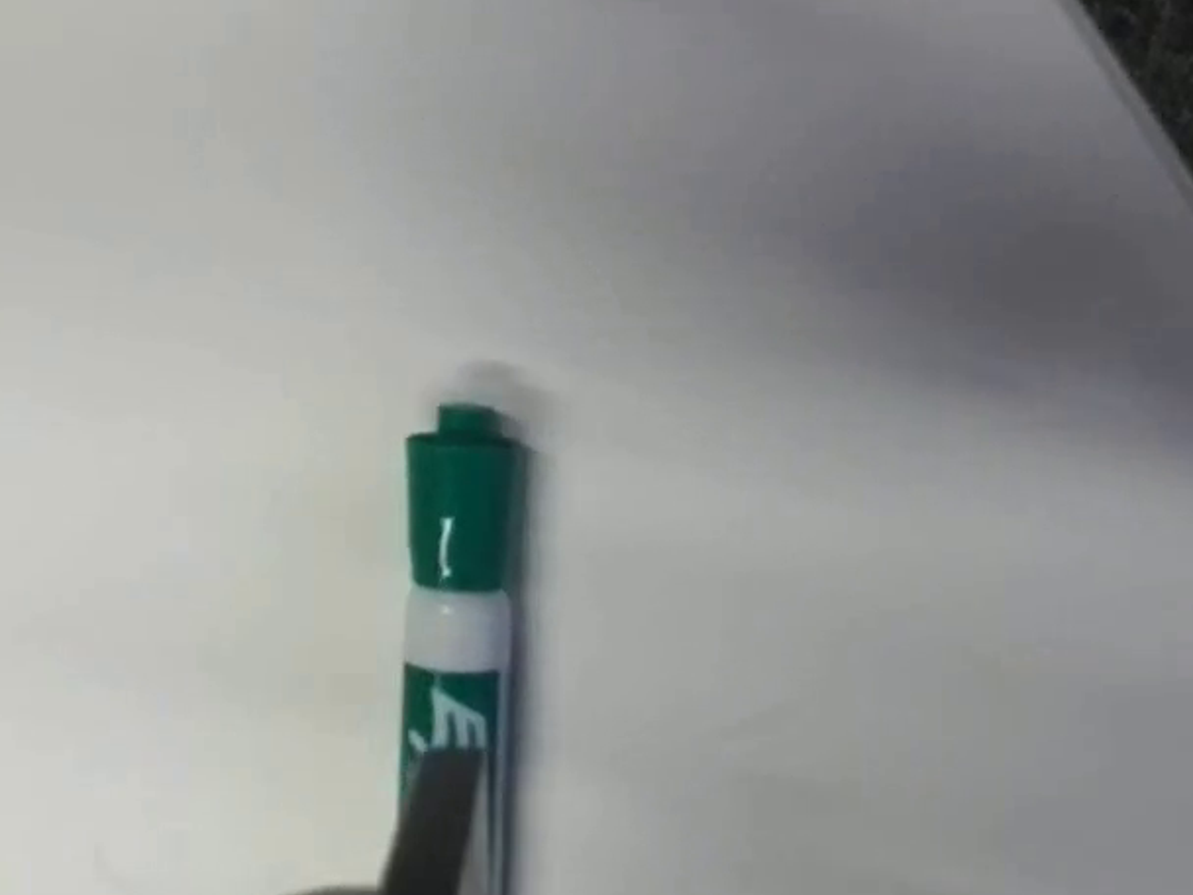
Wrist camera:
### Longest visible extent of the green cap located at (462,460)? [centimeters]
3.0 cm

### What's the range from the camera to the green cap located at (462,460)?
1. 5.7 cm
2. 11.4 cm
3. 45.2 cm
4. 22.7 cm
4

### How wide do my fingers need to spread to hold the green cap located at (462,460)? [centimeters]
1.7 cm

